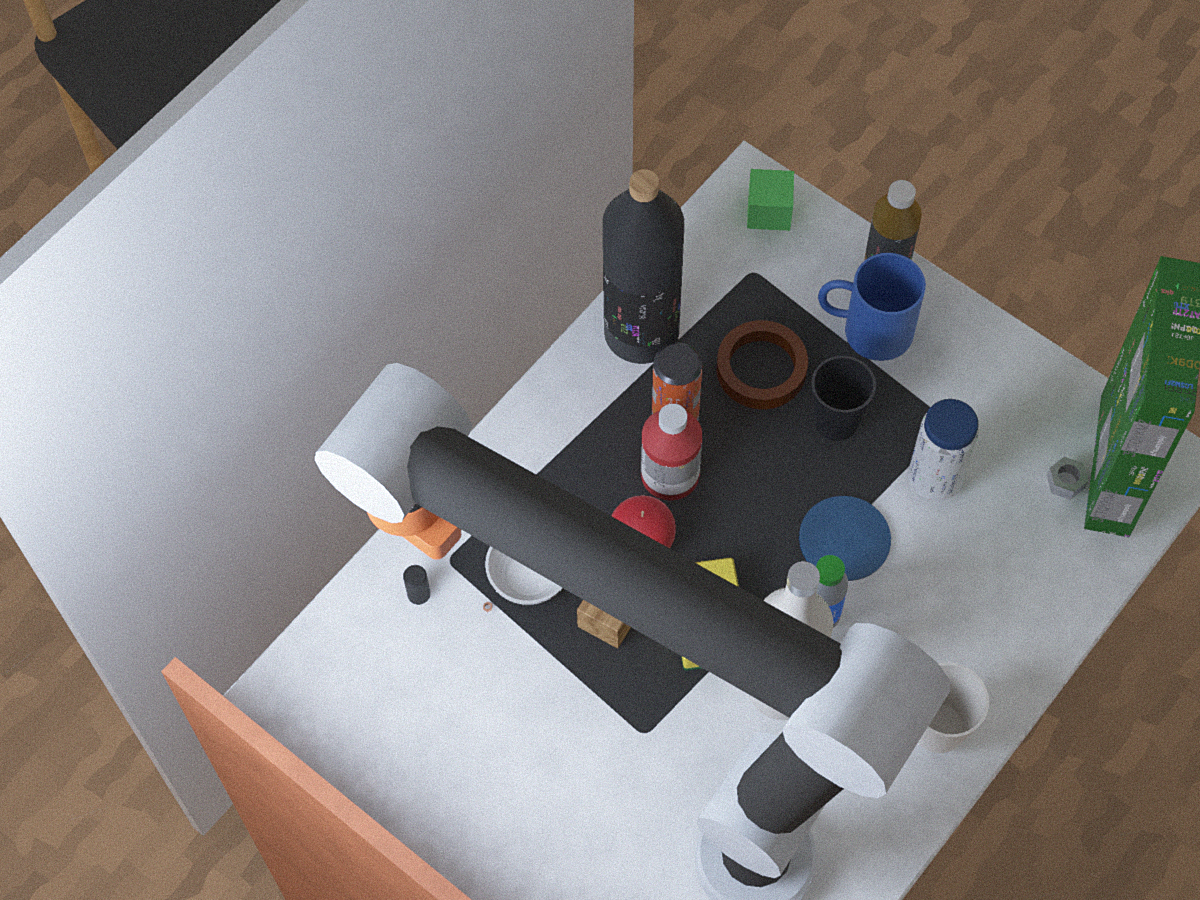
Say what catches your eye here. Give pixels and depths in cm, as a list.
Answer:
- bottle (895, 222): 242.0 cm

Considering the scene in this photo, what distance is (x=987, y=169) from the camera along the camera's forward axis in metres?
3.546

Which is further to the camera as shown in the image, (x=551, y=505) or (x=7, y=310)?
(x=7, y=310)

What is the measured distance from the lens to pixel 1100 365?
133.04 inches

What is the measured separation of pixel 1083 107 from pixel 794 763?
2102 mm

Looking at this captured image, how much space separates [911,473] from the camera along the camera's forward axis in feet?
7.796

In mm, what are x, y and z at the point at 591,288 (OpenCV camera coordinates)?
(-12, -228, 3025)

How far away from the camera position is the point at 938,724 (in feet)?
7.444

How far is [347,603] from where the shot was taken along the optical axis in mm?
2341

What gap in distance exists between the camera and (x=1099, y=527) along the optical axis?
7.745 ft

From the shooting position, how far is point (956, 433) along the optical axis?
227.1cm

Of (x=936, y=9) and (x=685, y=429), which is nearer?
(x=685, y=429)

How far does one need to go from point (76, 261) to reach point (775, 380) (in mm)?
869

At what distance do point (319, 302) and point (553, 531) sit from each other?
0.704m

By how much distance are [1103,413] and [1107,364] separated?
1.019 metres

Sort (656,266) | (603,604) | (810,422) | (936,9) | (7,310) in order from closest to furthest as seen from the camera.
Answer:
(603,604), (7,310), (656,266), (810,422), (936,9)

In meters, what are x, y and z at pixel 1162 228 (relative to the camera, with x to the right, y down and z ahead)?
(0.918, -0.362, 3.492)

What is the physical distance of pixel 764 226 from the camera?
8.350 ft
